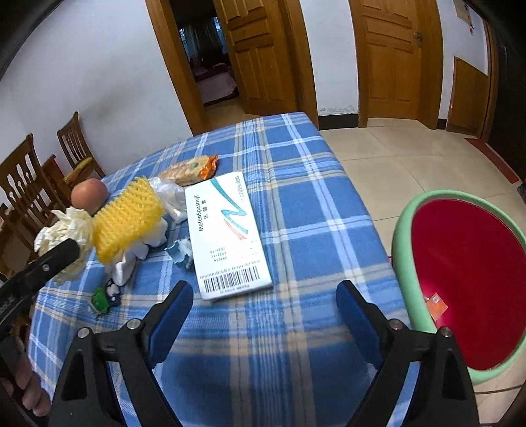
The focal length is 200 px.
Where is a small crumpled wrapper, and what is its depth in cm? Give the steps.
Location: (181, 251)
Endpoints: (175, 240), (189, 268)
Size in the image = √((189 - 175)² + (268 - 240)²) = 31 px
Real size ≈ 2.5 cm
Distance from the camera = focal length · real size / size in the image = 200 · 2.5 / 31 = 16.1 cm
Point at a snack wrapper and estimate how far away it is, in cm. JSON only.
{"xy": [192, 168], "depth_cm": 22.7}
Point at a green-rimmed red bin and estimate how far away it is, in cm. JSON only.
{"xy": [404, 236], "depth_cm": 15.0}
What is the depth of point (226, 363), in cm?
10.8
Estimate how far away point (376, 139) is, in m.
1.25
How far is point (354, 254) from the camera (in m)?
0.14
